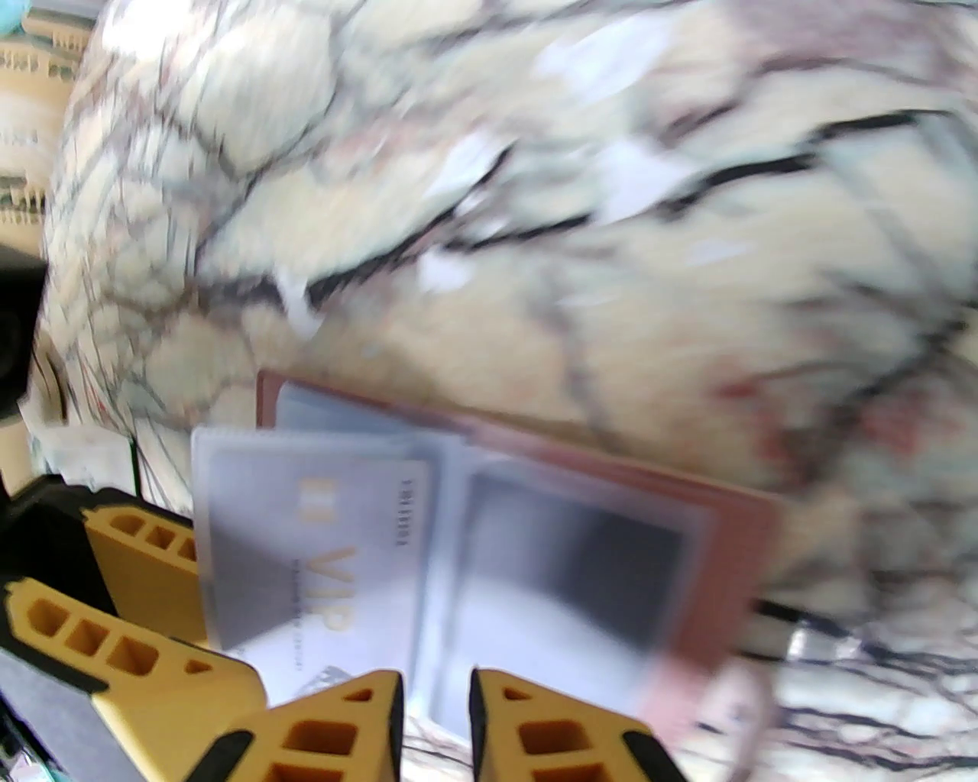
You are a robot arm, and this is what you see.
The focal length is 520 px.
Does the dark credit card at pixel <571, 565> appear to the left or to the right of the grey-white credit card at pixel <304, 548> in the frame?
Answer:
right
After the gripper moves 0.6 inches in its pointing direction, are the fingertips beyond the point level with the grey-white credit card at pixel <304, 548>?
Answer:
no
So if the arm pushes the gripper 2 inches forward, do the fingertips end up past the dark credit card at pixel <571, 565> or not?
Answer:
yes
